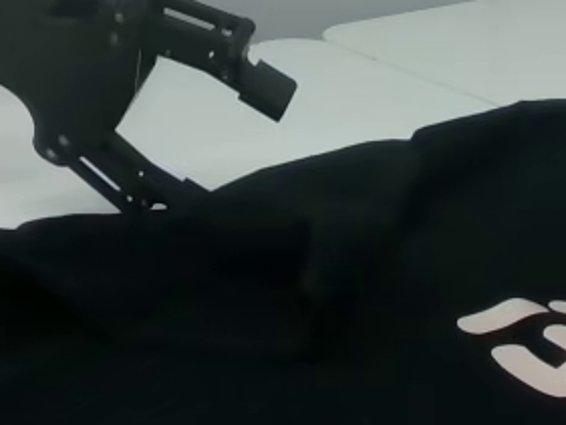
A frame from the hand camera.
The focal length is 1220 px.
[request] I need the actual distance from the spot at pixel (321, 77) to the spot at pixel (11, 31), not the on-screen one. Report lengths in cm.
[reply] 33.9 centimeters
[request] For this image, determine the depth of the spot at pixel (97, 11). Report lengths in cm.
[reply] 44.1 centimeters
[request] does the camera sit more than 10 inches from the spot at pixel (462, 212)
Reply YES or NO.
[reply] YES
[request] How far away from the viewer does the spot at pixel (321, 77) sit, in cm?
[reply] 75.9 centimeters
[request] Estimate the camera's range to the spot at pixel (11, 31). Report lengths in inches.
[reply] 17.4 inches
